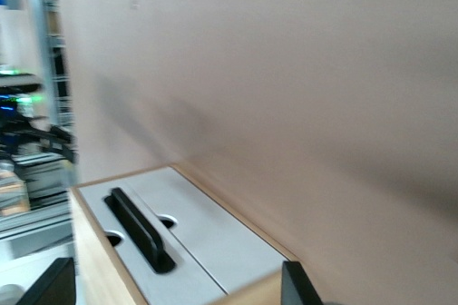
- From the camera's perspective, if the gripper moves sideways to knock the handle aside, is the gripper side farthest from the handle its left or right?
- Right
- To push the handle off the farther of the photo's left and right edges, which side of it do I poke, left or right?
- Left
